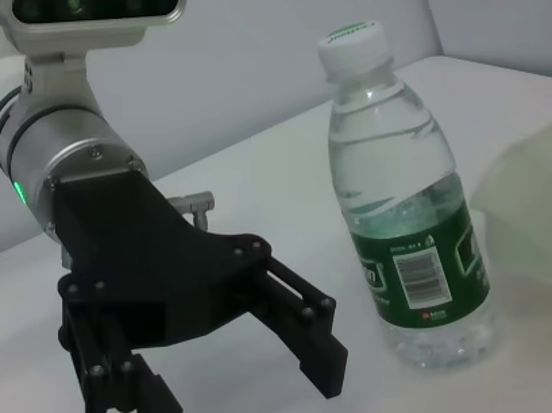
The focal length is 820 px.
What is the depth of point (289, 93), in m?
0.874
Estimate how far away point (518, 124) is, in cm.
65.8
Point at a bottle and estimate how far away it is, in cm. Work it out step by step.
Pixel: (405, 200)
Edge pixels: (348, 27), (454, 366)
Size in the image = √((454 - 348)² + (366 - 27)²) = 355 px
Physical size ≈ 18.0 cm
Distance = focal length × physical size / size in the image = 820 × 18.0 / 355 = 41.6 cm
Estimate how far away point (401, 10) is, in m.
0.870
